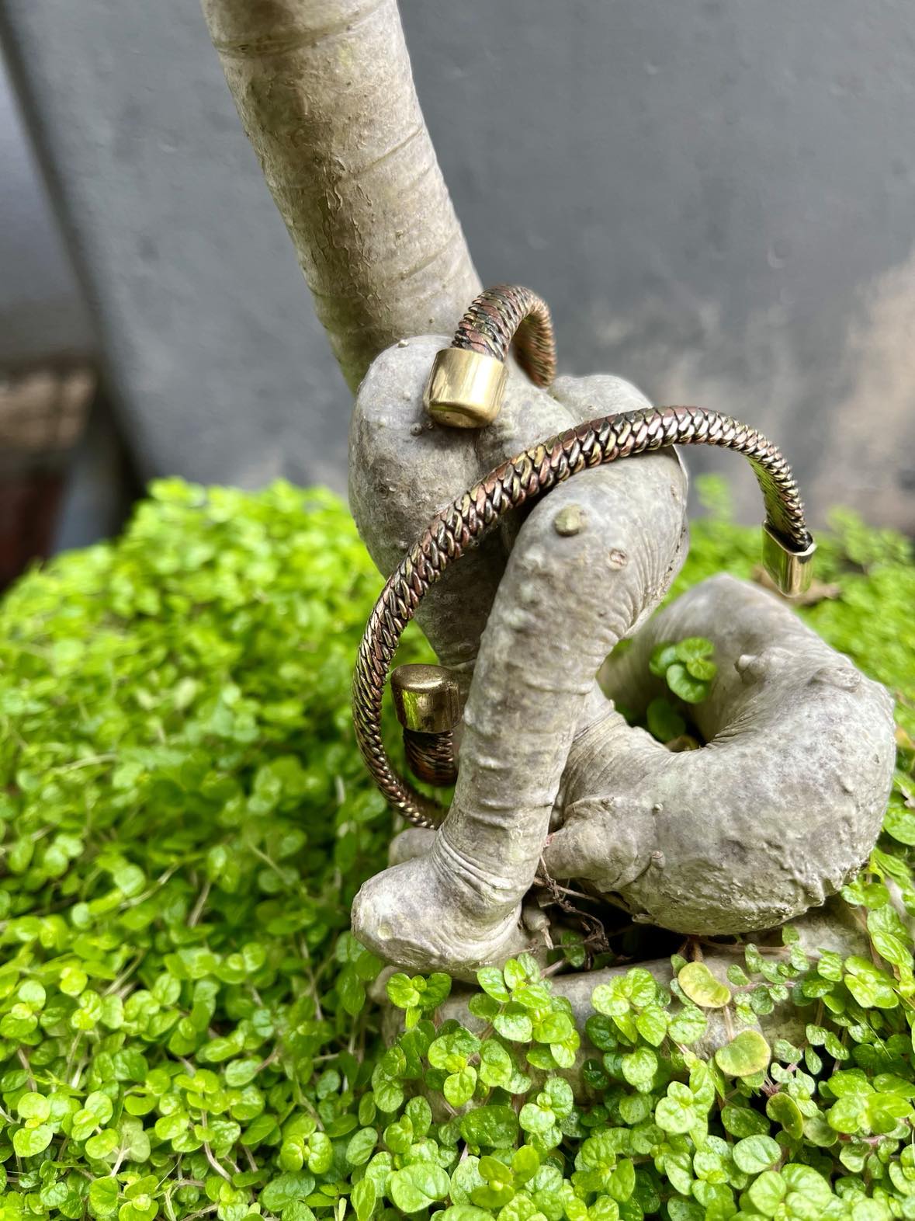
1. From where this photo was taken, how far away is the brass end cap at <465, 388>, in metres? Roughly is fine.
0.16 m
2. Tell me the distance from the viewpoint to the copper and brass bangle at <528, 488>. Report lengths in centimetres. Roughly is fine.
15 cm
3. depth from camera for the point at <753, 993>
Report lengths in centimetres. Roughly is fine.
16 cm
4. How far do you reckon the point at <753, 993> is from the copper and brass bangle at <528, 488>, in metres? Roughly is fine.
0.07 m
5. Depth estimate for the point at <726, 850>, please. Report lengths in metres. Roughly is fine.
0.16 m
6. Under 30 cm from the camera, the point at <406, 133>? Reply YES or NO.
YES
